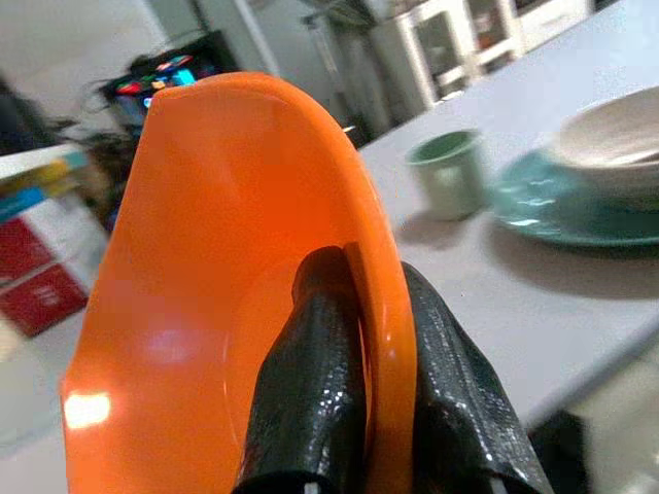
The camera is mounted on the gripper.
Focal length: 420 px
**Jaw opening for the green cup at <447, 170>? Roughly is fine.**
7 cm

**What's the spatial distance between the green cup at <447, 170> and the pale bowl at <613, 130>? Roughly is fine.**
15 cm

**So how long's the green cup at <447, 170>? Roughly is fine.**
10 cm

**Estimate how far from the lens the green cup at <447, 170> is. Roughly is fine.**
43 cm

